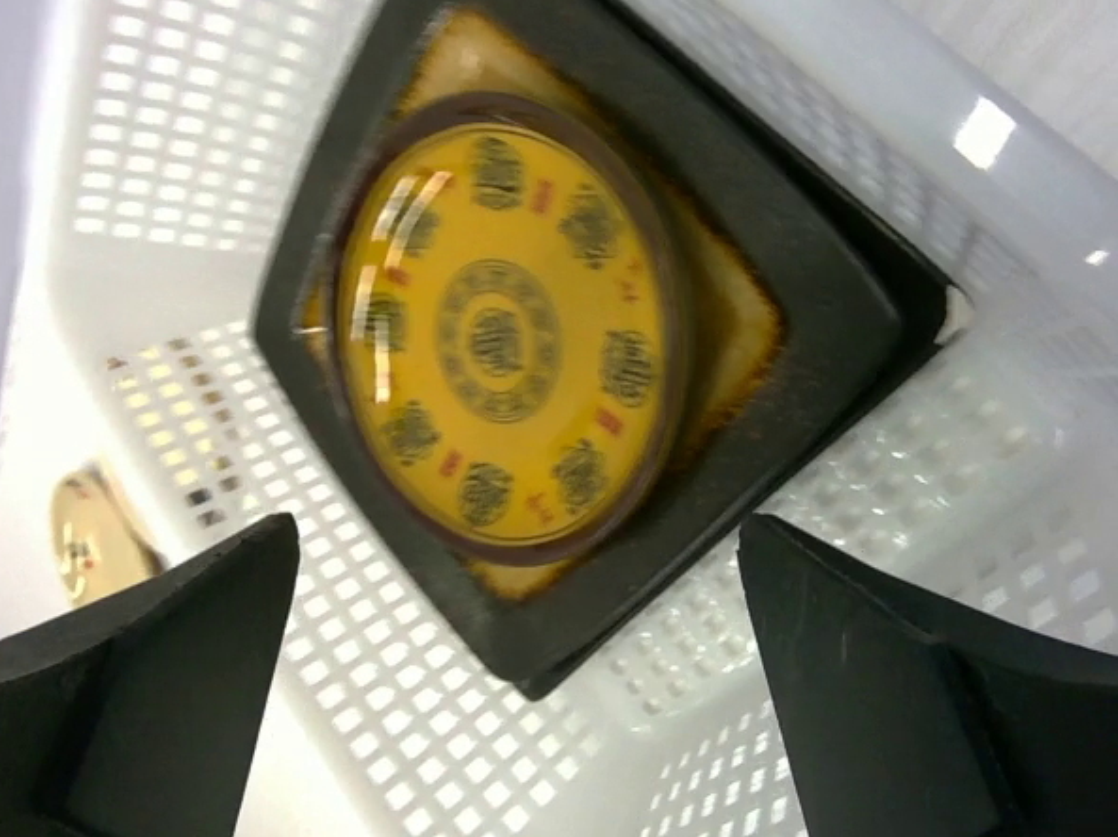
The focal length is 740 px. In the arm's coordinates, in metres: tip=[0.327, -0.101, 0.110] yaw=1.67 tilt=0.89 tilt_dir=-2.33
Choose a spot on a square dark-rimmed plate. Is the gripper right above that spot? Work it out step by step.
Square dark-rimmed plate: pixel (847, 336)
Going straight down, the gripper lands at: (694, 454)
Error right in the picture ≈ 0.040 m
Error up in the picture ≈ 0.036 m
Picture right, in the arm's axes = (cos(yaw), sin(yaw)) = (cos(1.67), sin(1.67)) = (-0.099, 0.995)
Picture up, in the arm's axes = (-sin(yaw), cos(yaw)) = (-0.995, -0.099)
Move = error right * picture right + error up * picture up = 0.040 * (-0.099, 0.995) + 0.036 * (-0.995, -0.099) = (-0.040, 0.036) m
New position = tip + move = (0.327, -0.101) + (-0.040, 0.036) = (0.287, -0.065) m
Length of the move = sqrt((-0.040)^2 + 0.036^2) = 0.054 m
Lined up (within 0.02 m)? 0.054 >= 0.02, so no
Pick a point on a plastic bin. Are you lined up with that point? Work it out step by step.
Plastic bin: pixel (189, 87)
Going straight down, the gripper lands at: (694, 454)
Error right in the picture ≈ -0.193 m
Error up in the picture ≈ 0.120 m
Picture right, in the arm's axes = (cos(yaw), sin(yaw)) = (cos(1.67), sin(1.67)) = (-0.099, 0.995)
Picture up, in the arm's axes = (-sin(yaw), cos(yaw)) = (-0.995, -0.099)
Move = error right * picture right + error up * picture up = -0.193 * (-0.099, 0.995) + 0.120 * (-0.995, -0.099) = (-0.100, -0.204) m
New position = tip + move = (0.327, -0.101) + (-0.100, -0.204) = (0.227, -0.305) m
Length of the move = sqrt((-0.100)^2 + (-0.204)^2) = 0.227 m
Lined up (within 0.02 m)? 0.227 >= 0.02, so no
